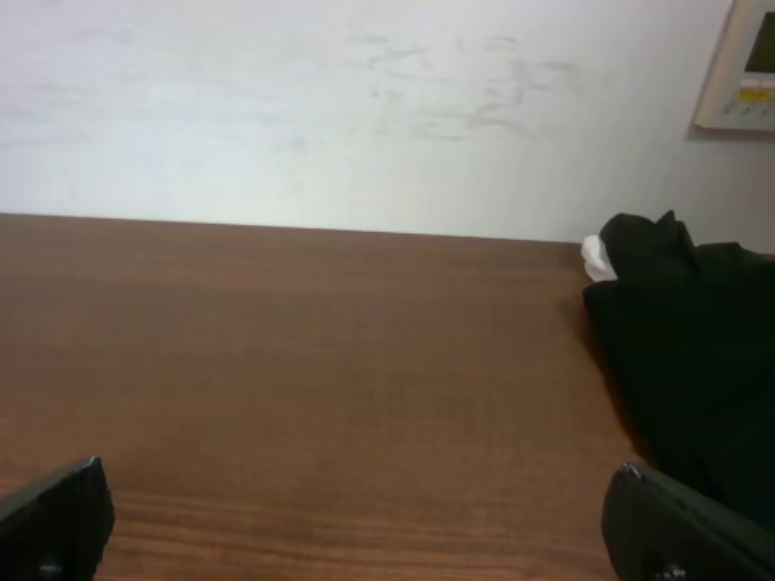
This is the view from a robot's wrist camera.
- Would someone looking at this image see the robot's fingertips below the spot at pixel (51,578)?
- No.
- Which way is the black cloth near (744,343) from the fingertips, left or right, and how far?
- Measured sideways from the fingers, the position of the black cloth near (744,343) is 30 cm right.
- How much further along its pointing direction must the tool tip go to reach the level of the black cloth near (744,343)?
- Looking down the gripper's axis, the fingertips are behind the black cloth near (744,343) by 29 cm.
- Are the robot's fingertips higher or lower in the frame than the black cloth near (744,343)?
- In the frame, the robot's fingertips appear lower than the black cloth near (744,343).
